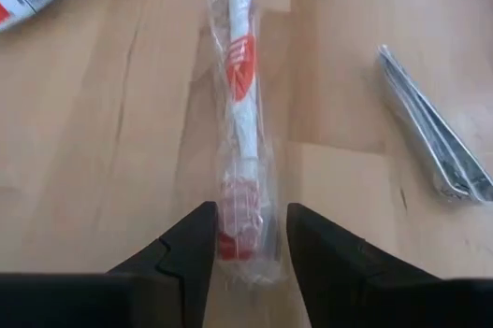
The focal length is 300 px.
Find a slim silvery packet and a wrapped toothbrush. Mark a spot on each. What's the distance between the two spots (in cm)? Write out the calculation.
Slim silvery packet: pixel (438, 151), depth ≈ 12.6 cm
Wrapped toothbrush: pixel (240, 132), depth ≈ 12.0 cm
Offset across the image ≈ 8.4 cm
Depth offset = 12.6 − 12.0 = 0.6 cm
Distance = √(offset across the image² + depth offset²) = √(8.4² + 0.6²) = 8.4 cm
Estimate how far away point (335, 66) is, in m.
0.15
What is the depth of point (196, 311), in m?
0.07
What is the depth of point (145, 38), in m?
0.14
